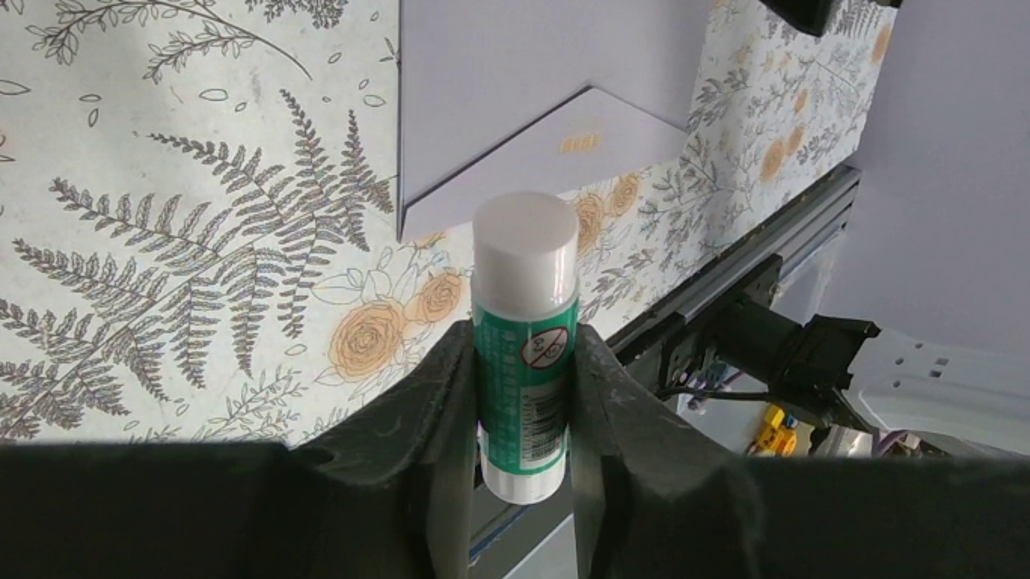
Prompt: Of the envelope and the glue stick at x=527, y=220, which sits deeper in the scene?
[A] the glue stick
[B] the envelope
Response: B

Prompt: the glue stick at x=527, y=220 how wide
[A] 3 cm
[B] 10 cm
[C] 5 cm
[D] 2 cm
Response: D

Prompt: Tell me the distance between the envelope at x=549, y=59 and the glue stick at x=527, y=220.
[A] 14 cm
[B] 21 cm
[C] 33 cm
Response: B

